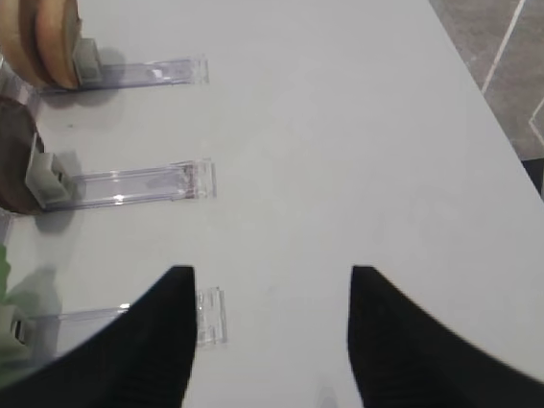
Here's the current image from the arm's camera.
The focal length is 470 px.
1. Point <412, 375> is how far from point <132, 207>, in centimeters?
Around 32.0cm.
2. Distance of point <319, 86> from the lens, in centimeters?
Approximately 46.9cm.
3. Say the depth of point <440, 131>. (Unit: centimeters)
The camera is 43.8cm from point <440, 131>.
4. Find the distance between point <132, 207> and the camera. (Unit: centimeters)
Roughly 36.9cm.
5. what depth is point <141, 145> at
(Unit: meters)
Looks like 0.412m.
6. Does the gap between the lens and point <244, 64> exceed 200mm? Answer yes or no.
yes
